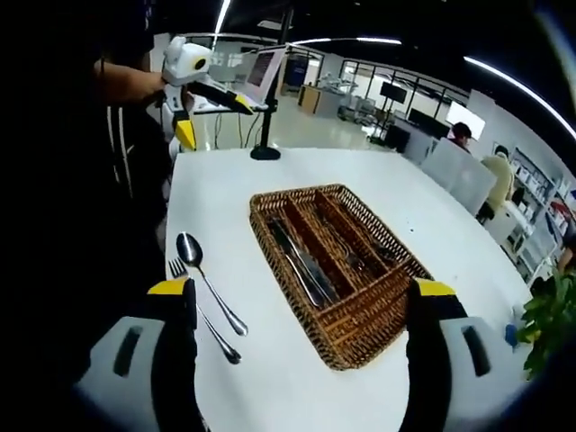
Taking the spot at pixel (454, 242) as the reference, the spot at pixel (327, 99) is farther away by 4341 mm.
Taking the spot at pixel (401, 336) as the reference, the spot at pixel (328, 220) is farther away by 196 mm.
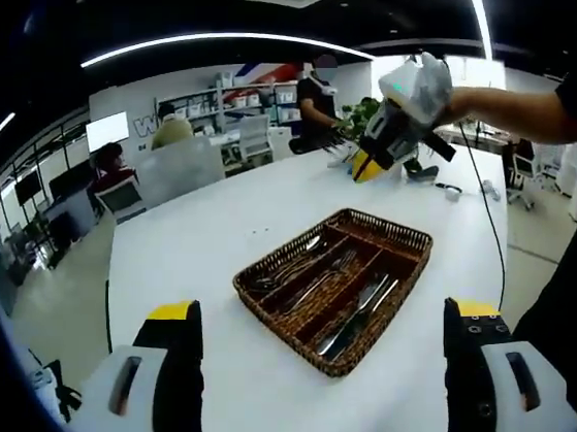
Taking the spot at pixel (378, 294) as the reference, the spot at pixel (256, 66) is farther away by 4024 mm.
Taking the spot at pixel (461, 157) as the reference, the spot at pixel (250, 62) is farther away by 3125 mm.
